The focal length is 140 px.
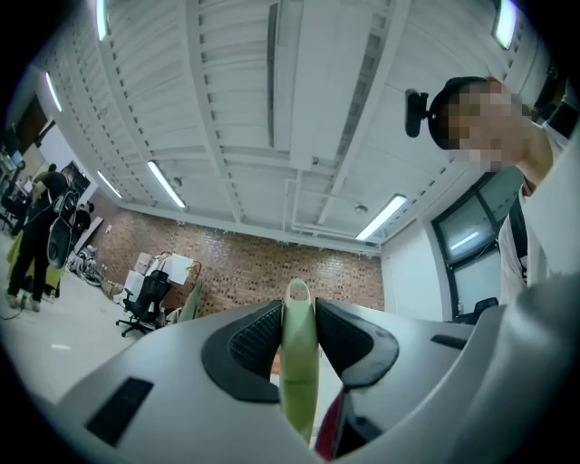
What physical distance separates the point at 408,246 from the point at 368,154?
1.862 m

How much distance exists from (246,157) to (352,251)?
109.93 inches

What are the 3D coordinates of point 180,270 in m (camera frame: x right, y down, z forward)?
(-2.013, 0.654, 1.974)

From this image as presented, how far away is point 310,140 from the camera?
1205 millimetres

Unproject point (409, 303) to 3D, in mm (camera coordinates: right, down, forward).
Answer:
(1974, 1211, 1829)

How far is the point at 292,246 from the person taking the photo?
2915 mm

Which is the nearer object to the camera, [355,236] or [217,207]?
[355,236]

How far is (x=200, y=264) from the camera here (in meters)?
2.177

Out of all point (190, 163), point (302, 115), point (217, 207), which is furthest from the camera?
point (217, 207)

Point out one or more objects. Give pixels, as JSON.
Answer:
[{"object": "pale green handle", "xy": [297, 362]}]

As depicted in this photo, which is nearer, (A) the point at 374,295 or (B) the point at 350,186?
(B) the point at 350,186

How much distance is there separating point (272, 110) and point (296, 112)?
24.0 cm

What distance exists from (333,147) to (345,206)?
1.326 metres

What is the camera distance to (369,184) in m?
1.901

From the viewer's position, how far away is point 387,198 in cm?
206.2

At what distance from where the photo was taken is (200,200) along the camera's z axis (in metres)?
2.829

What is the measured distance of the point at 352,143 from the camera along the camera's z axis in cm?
127.8

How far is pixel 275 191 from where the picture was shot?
92.57 inches
